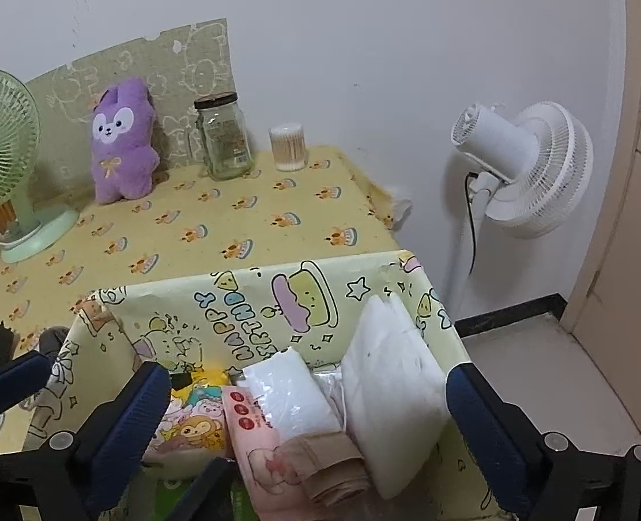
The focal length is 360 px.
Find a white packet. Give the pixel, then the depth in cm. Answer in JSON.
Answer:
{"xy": [293, 390], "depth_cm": 18.2}

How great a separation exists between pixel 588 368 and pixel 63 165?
166.0cm

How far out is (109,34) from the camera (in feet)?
1.551

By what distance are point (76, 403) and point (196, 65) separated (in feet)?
1.997

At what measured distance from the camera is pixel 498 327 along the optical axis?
1164mm

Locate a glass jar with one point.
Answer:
(224, 136)

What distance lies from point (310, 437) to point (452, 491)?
0.240 feet

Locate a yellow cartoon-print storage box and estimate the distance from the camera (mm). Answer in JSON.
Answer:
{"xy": [253, 298], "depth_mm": 194}

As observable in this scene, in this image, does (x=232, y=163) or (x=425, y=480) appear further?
(x=232, y=163)

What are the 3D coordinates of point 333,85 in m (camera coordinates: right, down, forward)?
(0.027, -0.336, 0.624)

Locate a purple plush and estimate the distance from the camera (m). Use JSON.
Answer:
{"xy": [123, 148], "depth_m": 0.514}

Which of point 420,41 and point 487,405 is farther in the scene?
point 420,41

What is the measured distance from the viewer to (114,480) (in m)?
0.063

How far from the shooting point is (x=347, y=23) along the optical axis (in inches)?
21.96

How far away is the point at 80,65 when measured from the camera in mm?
489

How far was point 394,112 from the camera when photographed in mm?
674

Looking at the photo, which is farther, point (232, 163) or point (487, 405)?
point (232, 163)

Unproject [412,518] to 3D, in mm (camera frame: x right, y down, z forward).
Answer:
(46, 126, 136)

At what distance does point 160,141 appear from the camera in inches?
24.34

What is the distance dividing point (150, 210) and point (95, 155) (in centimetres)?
16.9

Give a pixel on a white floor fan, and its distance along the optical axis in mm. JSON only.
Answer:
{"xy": [524, 171], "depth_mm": 564}

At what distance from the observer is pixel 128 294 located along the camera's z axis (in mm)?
182

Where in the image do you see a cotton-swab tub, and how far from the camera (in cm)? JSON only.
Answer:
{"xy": [289, 148], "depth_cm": 55.5}
